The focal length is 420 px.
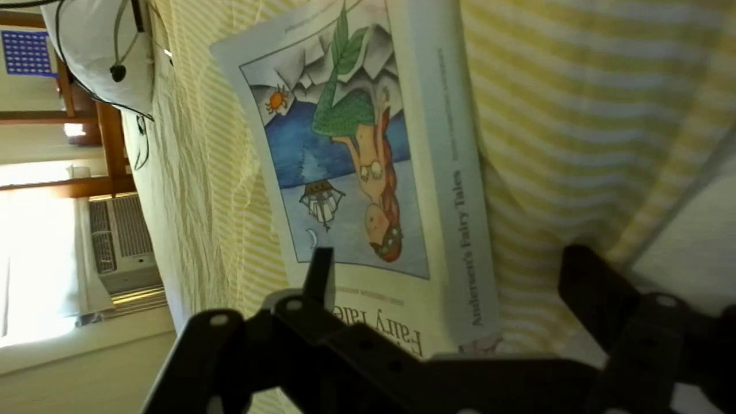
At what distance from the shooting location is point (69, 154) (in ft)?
6.297

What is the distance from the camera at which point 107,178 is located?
1812mm

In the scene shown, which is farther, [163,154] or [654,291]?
[163,154]

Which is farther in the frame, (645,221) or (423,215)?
(423,215)

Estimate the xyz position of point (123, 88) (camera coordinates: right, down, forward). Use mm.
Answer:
(-577, -285, 987)

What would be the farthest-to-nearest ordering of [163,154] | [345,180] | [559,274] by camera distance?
[163,154]
[345,180]
[559,274]

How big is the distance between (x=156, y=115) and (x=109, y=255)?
79.1 centimetres

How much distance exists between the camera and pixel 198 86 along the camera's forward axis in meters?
0.477

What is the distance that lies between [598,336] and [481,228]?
0.142 ft

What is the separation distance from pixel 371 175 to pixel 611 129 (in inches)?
2.91

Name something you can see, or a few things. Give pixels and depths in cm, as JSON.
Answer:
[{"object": "book", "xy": [345, 155], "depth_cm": 15.1}, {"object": "bed", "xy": [552, 132], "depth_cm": 10.7}]

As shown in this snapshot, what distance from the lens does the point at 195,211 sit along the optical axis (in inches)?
34.85

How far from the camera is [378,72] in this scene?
13.0cm

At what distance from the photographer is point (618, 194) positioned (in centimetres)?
11.0

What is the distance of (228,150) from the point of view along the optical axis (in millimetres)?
433

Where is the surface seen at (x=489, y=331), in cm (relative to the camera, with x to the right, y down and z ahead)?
(4.0, 4.1, 14.1)

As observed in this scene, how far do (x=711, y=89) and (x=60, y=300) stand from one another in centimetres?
182.9

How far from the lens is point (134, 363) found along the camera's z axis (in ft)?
4.574
